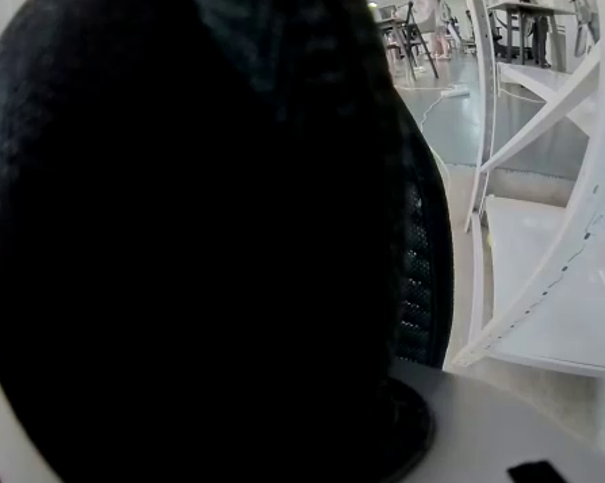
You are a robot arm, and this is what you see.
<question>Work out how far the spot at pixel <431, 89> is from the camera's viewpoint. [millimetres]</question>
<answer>1472</answer>
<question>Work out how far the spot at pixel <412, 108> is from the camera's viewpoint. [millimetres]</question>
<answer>1267</answer>
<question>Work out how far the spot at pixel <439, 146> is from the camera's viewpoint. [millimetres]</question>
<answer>830</answer>
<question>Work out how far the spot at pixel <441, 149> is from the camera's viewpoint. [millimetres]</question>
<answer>809</answer>
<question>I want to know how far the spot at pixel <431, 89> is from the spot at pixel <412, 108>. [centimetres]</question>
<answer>58</answer>
